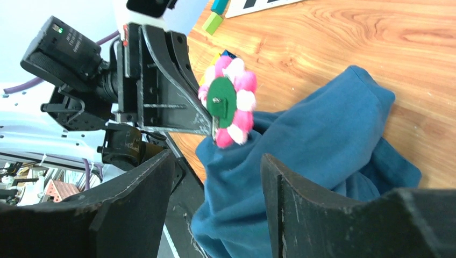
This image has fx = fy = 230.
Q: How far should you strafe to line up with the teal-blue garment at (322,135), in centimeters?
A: right: 9.9
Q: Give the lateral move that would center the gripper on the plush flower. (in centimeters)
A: right: 0.8
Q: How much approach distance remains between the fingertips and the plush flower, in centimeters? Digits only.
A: 6.2
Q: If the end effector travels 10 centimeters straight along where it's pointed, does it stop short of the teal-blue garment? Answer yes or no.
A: No.
